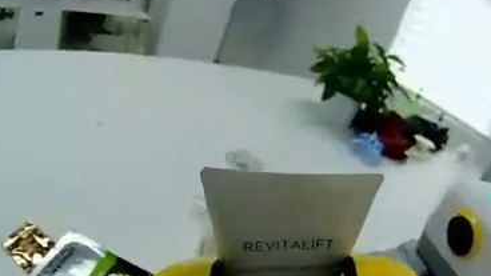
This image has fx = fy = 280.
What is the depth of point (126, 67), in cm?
86.0
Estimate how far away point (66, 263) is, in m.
0.24
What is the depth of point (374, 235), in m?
0.53
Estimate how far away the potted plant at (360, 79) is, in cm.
106.6
